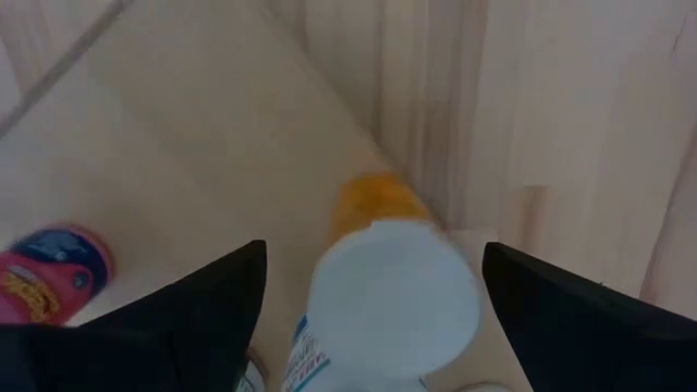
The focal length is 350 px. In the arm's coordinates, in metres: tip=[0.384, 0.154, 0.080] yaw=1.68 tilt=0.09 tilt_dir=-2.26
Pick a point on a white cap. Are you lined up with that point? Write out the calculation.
White cap: at (394, 299)
Where the gripper would land: (383, 260)
Offset right in the picture ≈ 0.002 m
Offset up in the picture ≈ 0.001 m
Picture right, in the arm's axes = (cos(yaw), sin(yaw)) = (cos(1.68), sin(1.68)) = (-0.109, 0.994)
Picture up, in the arm's axes = (-sin(yaw), cos(yaw)) = (-0.994, -0.109)
Move = offset right · picture right + offset up · picture up = 0.002 · (-0.109, 0.994) + 0.001 · (-0.994, -0.109) = (-0.001, 0.002) m
Goal = tip + move = (0.384, 0.154) + (-0.001, 0.002) = (0.383, 0.156) m
Length of the move = √((-0.001)² + 0.002²) = 0.002 m
Lined up (within 0.02 m)? 0.002 < 0.02, so yes
